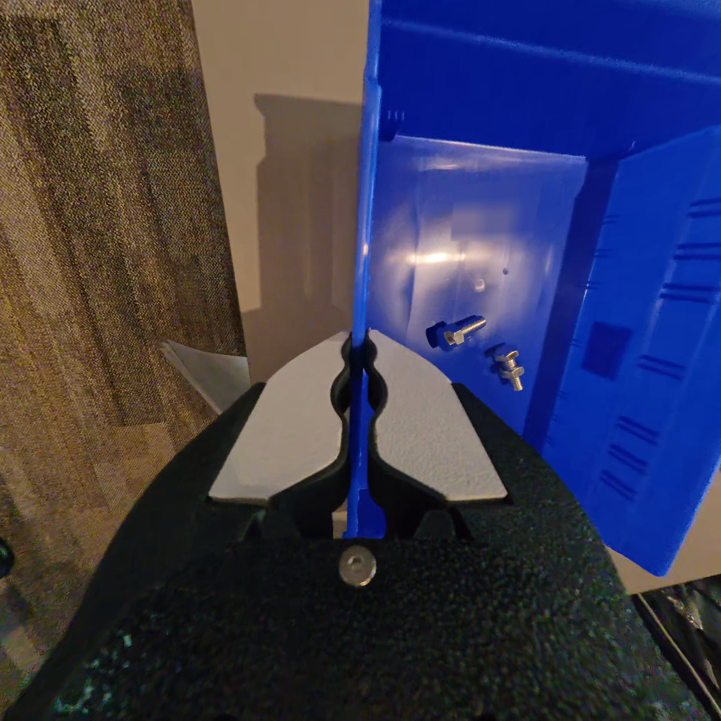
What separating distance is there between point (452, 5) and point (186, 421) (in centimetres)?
113.9

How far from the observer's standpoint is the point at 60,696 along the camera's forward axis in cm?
3.8

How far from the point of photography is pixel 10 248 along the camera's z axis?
78.1cm

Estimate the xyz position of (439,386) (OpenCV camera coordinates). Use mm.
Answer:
(24, 8, 93)

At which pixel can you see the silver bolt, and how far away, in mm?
[463, 328], 219 mm

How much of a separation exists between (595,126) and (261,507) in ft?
0.80

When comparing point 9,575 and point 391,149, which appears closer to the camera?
point 391,149

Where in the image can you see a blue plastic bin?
(487, 218)

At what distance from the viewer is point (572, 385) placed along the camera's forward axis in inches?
9.70

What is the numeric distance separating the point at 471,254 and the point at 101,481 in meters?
1.33

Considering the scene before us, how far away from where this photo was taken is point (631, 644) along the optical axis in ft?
0.14

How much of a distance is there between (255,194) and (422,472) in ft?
0.61

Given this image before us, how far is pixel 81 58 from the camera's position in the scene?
69.4 cm

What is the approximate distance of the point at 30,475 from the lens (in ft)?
3.18

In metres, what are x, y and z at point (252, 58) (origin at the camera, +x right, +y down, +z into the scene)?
(-0.058, -0.163, 0.163)

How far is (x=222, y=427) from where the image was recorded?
7.9 cm

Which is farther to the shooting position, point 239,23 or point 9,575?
point 9,575

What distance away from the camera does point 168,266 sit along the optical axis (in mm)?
856

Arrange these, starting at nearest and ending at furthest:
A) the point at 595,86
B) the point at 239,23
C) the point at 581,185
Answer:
1. the point at 595,86
2. the point at 239,23
3. the point at 581,185
